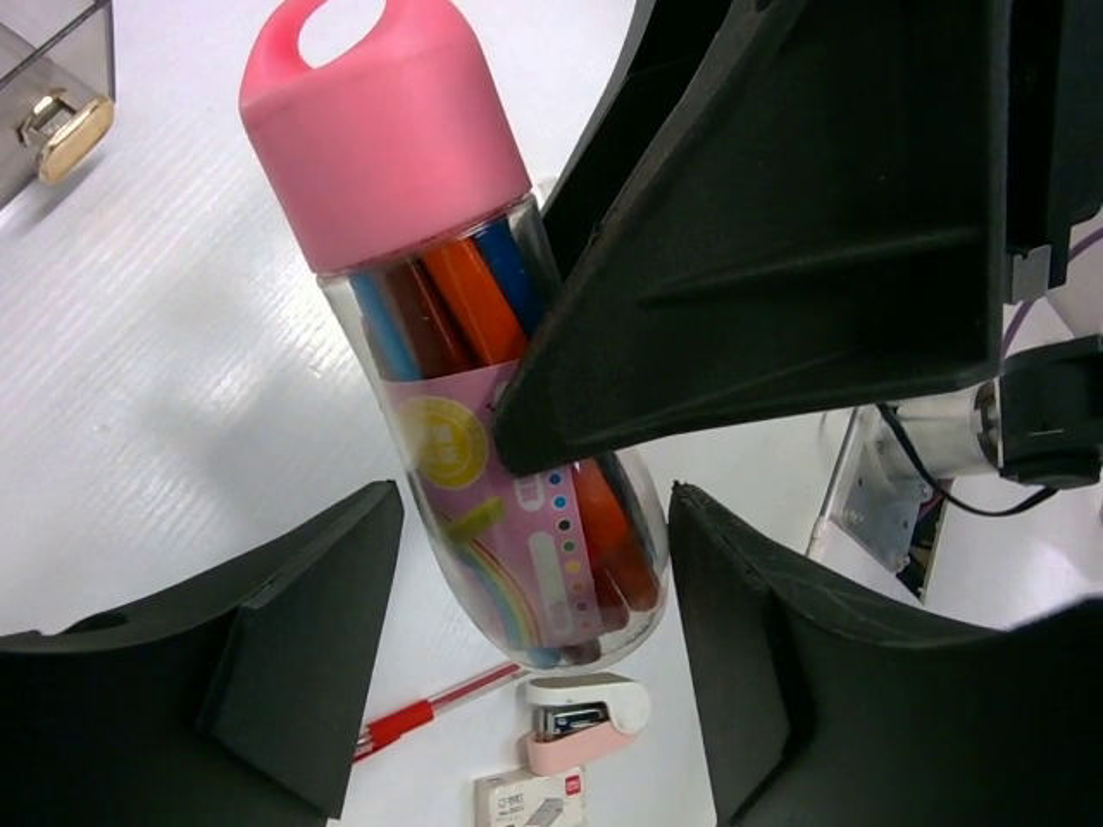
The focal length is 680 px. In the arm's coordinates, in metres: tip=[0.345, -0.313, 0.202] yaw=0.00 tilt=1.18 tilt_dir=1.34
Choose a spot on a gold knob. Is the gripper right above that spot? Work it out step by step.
Gold knob: pixel (61, 130)
Going straight down, the gripper lands at: (527, 498)
Error right in the image: about -0.123 m
Error up in the image: about 0.147 m
Image right, in the arm's axes = (cos(yaw), sin(yaw)) = (cos(0.00), sin(0.00)) = (1.000, 0.000)
Image up, in the arm's axes = (-sin(yaw), cos(yaw)) = (0.000, 1.000)
Move = error right * image right + error up * image up = -0.123 * (1.000, 0.000) + 0.147 * (0.000, 1.000) = (-0.123, 0.147) m
Goal = tip + move = (0.345, -0.313) + (-0.123, 0.147) = (0.222, -0.166) m
Length of the move = sqrt((-0.123)^2 + 0.147^2) = 0.192 m
Lined up (within 0.02 m)? 0.192 >= 0.02, so no
